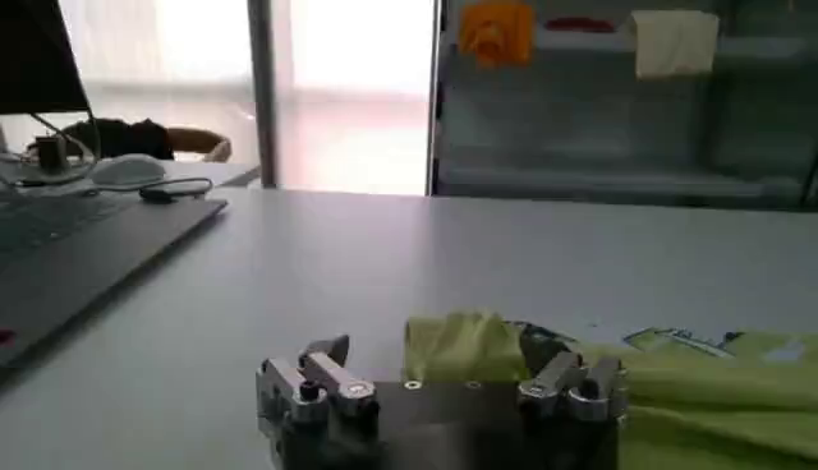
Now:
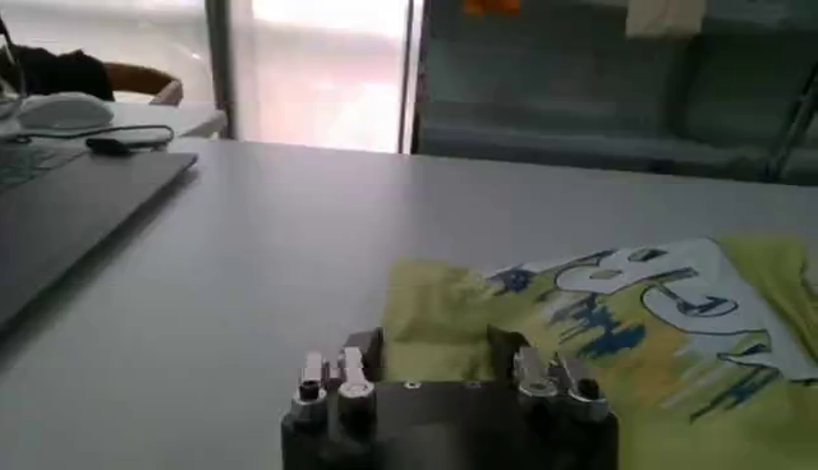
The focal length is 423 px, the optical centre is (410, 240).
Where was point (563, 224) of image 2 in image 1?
[546, 252]
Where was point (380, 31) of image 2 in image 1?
[407, 90]
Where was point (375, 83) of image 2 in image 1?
[403, 134]
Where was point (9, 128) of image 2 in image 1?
[84, 184]
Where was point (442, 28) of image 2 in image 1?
[464, 82]
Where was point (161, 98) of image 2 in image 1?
[213, 156]
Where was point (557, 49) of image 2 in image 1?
[576, 94]
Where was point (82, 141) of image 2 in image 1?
[137, 192]
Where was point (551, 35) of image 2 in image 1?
[569, 81]
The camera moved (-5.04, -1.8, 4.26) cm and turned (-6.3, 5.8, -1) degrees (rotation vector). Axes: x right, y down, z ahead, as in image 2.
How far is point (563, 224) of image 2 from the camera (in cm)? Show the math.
Match in image 1: (546, 252)
Lens distortion: small
Without the rotation = (546, 252) rotated by (6.3, -5.8, 1) degrees = (501, 208)
Disparity in x = 501 - 563 = -62 px
Pixels from centre = 501 - 410 = 91 px
Depth = (focal length * move right - pixels from centre * move ahead) / disparity = (423 * (-5.04) - 91 * 4.26) / (-62) = (-2131.92 - 387.66) / (-62) = -2519.58 / (-62) = 40.6 cm
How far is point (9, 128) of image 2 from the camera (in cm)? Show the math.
Match in image 1: (84, 184)
Lens distortion: small
Without the rotation = (84, 184) rotated by (6.3, -5.8, 1) degrees = (2, 121)
Disparity in x = 2 - 9 = -7 px, too small to triangulate
Estimated depth: about 52.1 cm
